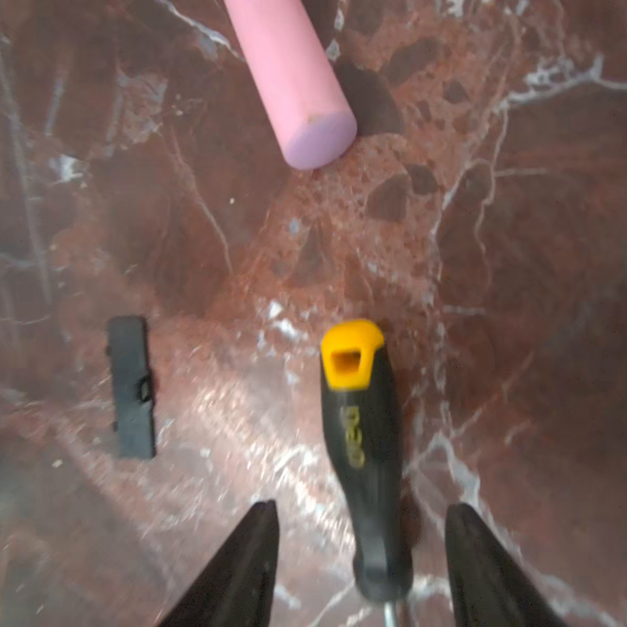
Prompt: From the tips of the fingers, how far forward along the approach axis is the flat black plate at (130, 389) in centimetres? A rough figure will do.
Response: 6 cm

Prompt: How far ahead of the fingertips, in the direction they point, is the black-and-yellow screwdriver in centimetres? A rough figure will do.
Response: 2 cm

Prompt: Lateral shift needed to align the end effector with the flat black plate in centimetres? A rough figure will do.
Response: 10 cm left

Prompt: Which way, up or down in its own camera frame, should the end effector shift to point directly at the black-and-yellow screwdriver?
Response: up

